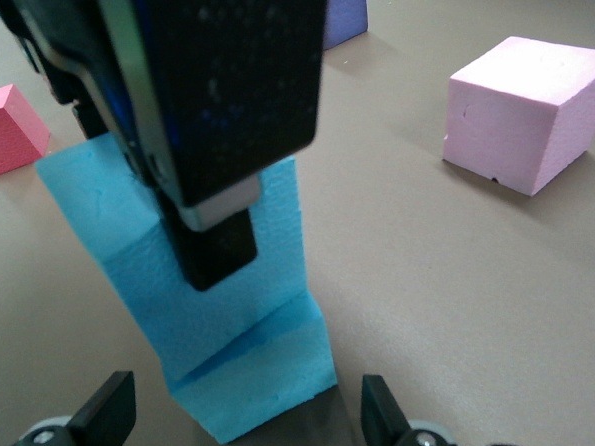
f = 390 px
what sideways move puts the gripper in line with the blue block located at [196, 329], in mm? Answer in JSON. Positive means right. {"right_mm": -15}
